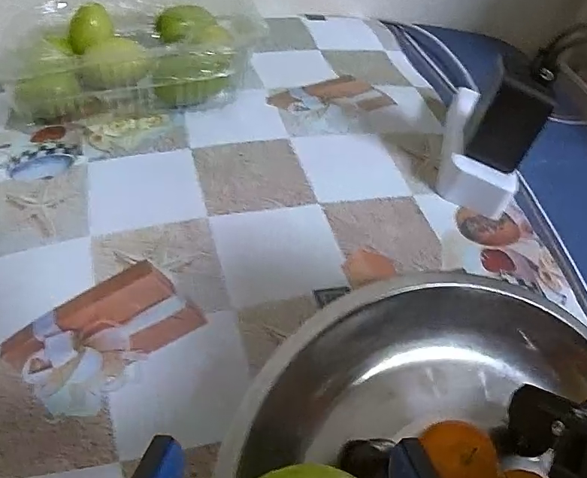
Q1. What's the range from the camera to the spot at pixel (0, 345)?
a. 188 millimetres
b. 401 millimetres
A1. a.

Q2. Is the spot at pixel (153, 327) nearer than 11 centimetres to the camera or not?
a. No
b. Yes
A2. a.

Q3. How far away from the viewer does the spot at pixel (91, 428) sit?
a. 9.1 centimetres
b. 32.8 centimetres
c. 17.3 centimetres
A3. c.

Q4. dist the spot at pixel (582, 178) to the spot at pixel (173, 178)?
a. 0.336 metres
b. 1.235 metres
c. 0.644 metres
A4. a.

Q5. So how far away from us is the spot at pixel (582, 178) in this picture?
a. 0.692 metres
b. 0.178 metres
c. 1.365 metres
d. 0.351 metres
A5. d.

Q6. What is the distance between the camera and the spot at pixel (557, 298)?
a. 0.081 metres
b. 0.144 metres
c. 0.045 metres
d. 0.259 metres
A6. d.

